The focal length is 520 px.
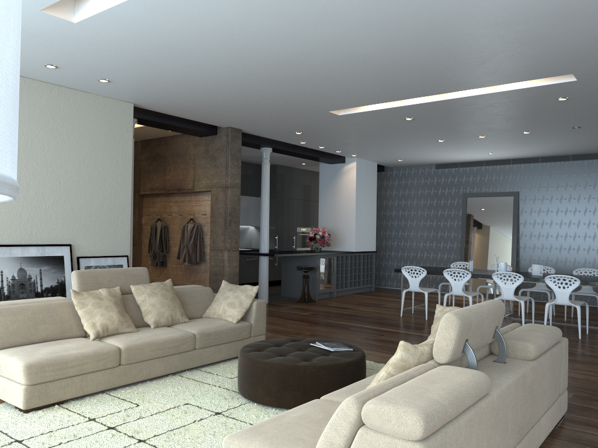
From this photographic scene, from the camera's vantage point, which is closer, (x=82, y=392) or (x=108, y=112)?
(x=82, y=392)

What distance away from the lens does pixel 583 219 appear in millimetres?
10221

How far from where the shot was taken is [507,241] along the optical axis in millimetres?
10991

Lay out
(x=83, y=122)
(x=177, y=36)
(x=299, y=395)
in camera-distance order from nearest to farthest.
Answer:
(x=299, y=395) < (x=177, y=36) < (x=83, y=122)

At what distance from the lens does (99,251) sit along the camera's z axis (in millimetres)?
6466

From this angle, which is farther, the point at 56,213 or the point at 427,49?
the point at 56,213

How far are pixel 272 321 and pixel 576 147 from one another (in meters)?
6.50

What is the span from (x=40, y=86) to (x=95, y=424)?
4.09 metres

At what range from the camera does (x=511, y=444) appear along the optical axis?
8.70ft

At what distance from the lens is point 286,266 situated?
10718mm

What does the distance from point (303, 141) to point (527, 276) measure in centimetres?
439

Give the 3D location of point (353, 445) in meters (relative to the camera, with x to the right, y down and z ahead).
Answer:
(0.21, 0.85, 1.99)

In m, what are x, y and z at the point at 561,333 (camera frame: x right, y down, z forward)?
(1.84, 0.77, 3.64)

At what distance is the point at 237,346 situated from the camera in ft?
17.3

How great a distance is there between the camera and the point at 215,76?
557cm

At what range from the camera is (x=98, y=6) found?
400 centimetres

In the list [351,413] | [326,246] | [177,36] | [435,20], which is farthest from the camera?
[326,246]

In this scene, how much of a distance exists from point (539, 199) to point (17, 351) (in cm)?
997

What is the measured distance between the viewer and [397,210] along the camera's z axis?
12698mm

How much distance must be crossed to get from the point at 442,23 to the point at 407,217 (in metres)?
8.71

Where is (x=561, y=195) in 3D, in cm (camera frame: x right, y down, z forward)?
(531, -58, 1047)

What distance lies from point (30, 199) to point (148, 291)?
1.95 meters

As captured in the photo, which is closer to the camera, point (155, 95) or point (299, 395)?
point (299, 395)
